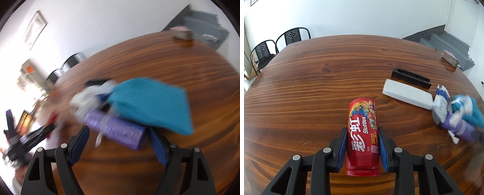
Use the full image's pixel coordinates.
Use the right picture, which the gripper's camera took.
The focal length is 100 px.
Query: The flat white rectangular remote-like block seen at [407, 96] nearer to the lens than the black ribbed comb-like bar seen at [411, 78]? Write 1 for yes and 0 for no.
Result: 1
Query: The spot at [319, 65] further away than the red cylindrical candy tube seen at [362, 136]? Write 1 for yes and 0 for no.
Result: 1
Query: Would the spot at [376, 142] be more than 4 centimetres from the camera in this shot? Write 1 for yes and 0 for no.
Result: 1
